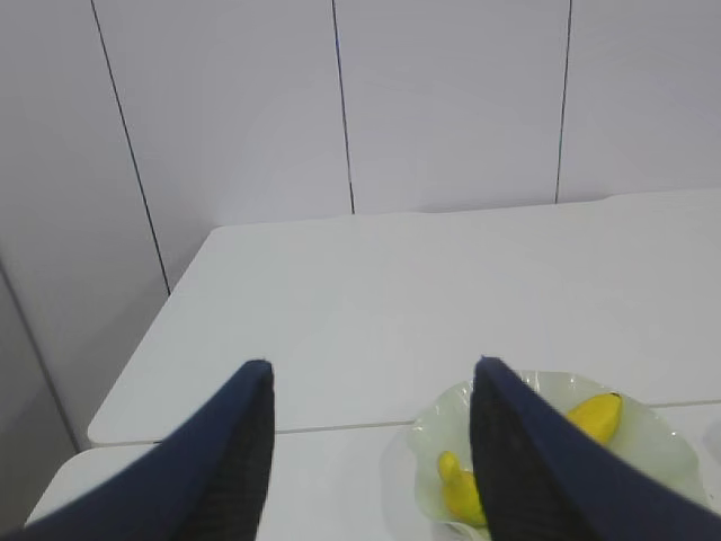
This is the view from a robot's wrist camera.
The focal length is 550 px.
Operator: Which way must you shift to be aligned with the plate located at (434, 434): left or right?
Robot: right
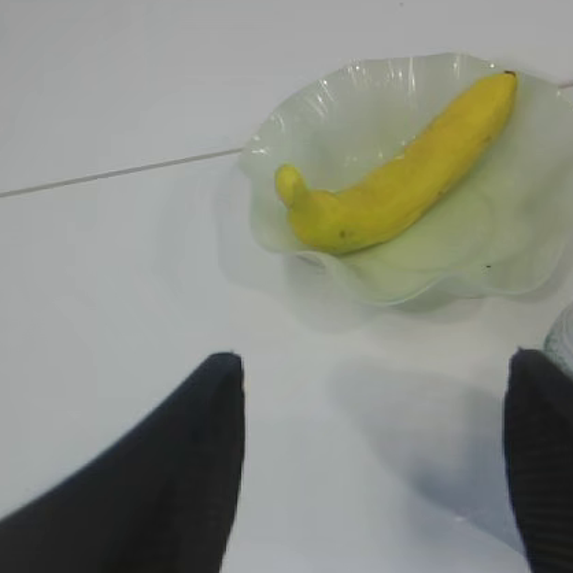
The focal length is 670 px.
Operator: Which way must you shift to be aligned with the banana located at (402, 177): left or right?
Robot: right
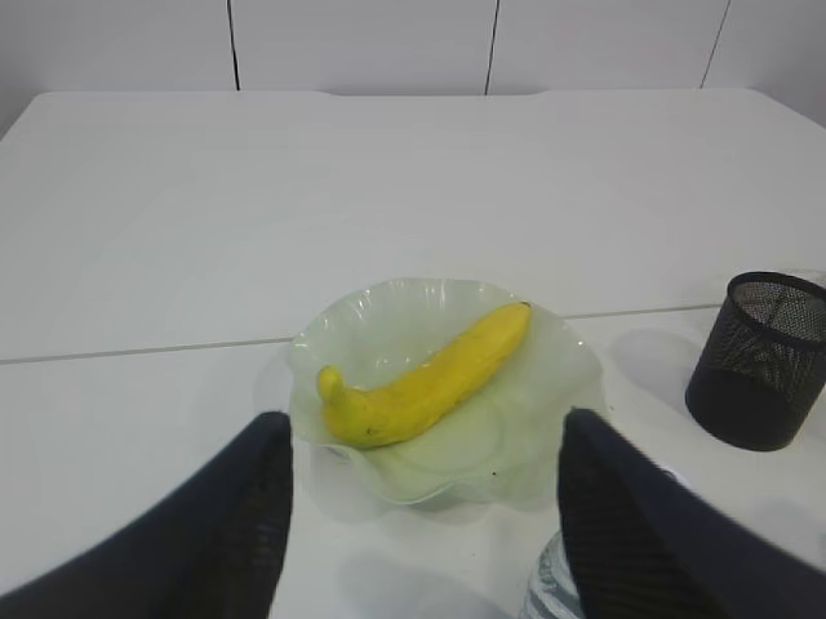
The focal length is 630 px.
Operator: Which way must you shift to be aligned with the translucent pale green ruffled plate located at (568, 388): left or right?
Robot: right
